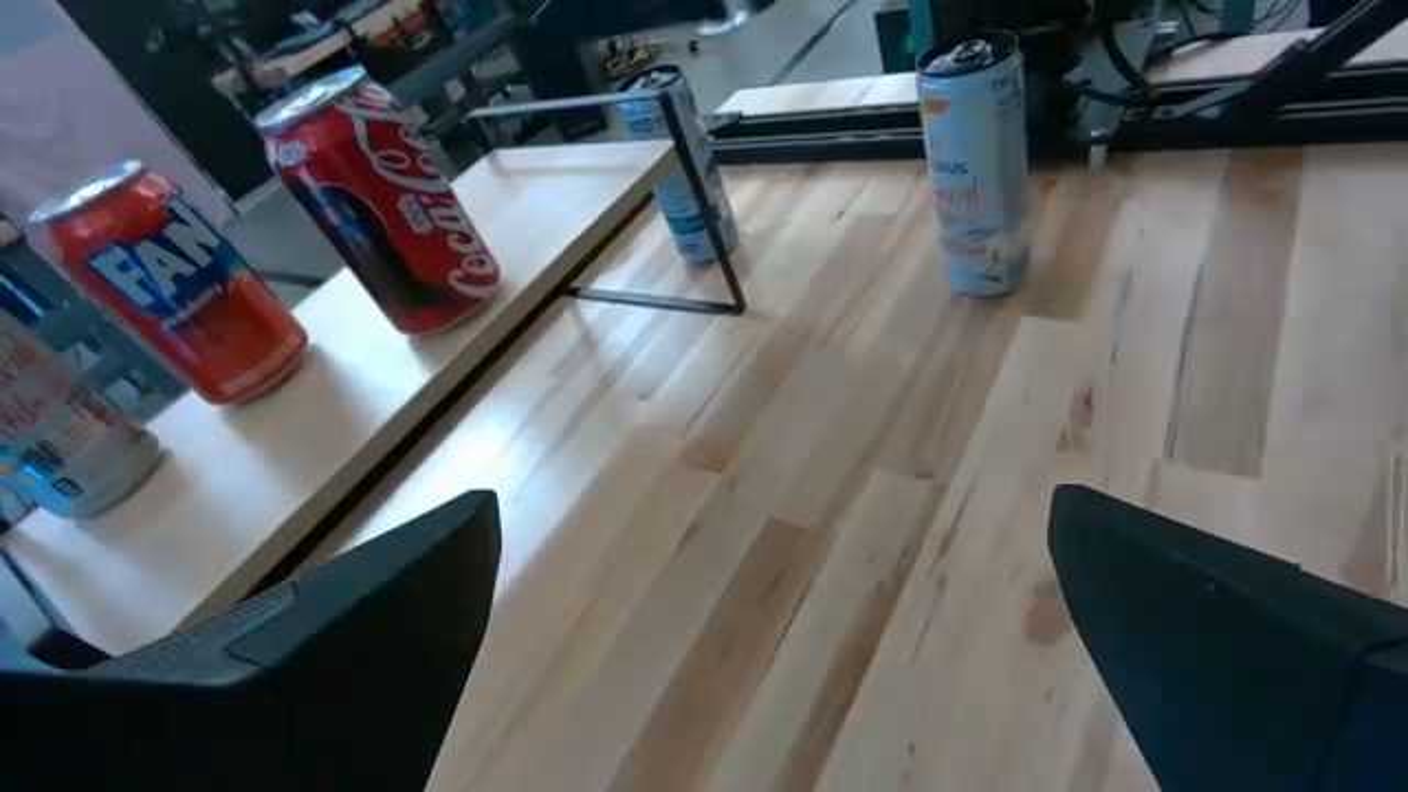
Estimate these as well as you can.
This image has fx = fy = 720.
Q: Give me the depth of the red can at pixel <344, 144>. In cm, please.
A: about 31.5 centimetres
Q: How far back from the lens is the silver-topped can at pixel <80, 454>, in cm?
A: about 34.7 centimetres
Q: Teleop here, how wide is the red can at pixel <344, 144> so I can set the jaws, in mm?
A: about 62 millimetres
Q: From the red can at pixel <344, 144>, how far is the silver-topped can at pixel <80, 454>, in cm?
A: about 20.6 centimetres
